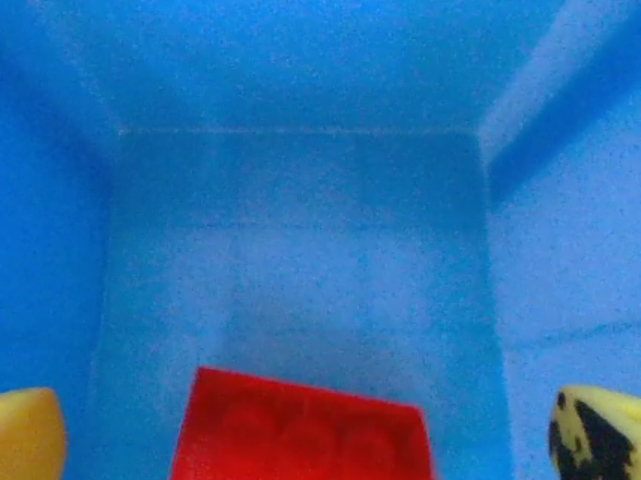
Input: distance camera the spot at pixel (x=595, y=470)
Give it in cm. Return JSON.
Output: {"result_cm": 8.4}
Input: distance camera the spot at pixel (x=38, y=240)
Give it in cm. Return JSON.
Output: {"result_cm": 14.2}
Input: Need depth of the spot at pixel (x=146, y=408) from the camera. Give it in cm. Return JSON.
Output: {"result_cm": 17.8}
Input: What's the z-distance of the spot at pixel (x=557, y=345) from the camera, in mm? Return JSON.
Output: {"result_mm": 163}
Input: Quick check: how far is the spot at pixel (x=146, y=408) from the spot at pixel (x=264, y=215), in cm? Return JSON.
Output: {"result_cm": 6.9}
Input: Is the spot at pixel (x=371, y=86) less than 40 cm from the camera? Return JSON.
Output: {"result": true}
